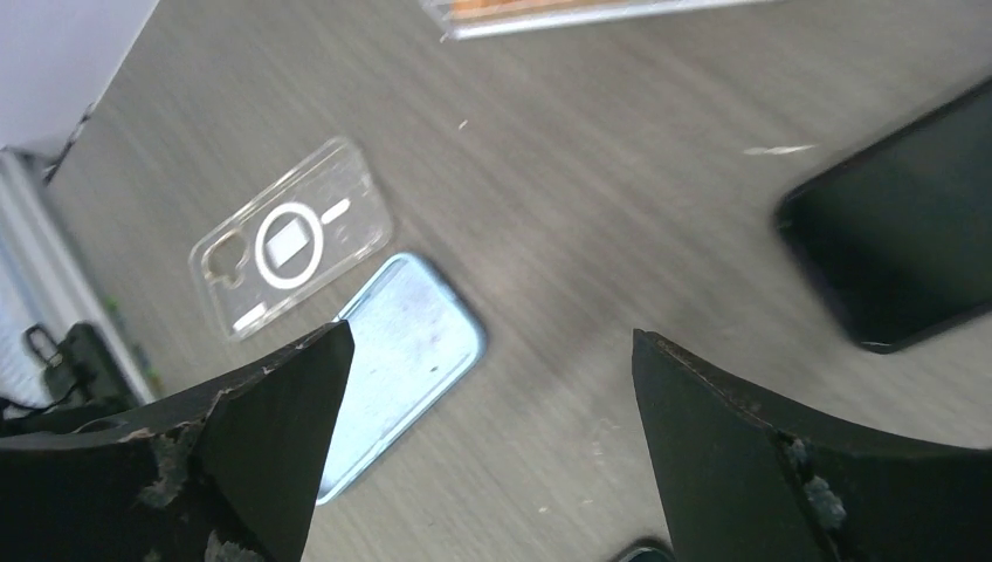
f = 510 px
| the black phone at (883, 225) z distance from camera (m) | 0.200 |
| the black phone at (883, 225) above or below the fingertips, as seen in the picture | above |
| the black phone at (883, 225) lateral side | right |
